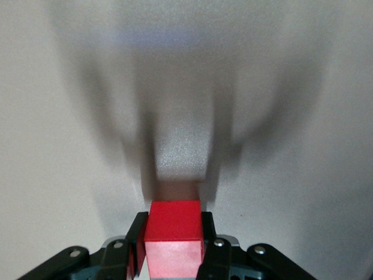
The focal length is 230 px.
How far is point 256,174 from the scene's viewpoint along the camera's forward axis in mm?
155

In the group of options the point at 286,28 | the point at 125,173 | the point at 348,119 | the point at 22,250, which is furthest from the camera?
the point at 22,250

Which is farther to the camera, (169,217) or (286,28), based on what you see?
(169,217)

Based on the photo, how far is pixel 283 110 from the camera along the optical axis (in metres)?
0.13

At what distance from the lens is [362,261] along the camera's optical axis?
0.635ft

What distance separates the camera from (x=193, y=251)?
5.44 inches

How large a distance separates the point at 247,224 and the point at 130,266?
100mm

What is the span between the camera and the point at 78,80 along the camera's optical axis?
12.9cm

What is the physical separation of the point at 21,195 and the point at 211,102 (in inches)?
6.09

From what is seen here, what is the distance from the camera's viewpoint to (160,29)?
116mm

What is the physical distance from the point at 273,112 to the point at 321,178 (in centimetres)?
6.2

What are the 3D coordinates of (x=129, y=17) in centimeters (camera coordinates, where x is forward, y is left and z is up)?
(11.4, 2.8, 6.0)

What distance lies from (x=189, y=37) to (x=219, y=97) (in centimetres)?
3.5

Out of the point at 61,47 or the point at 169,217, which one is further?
the point at 169,217

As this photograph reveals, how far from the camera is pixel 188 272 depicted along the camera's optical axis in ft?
0.47

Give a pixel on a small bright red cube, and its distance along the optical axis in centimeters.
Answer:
(174,235), 14.0 centimeters

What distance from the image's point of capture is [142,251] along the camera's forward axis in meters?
0.14

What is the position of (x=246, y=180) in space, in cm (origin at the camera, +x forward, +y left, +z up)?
(15.7, -4.1, -2.7)
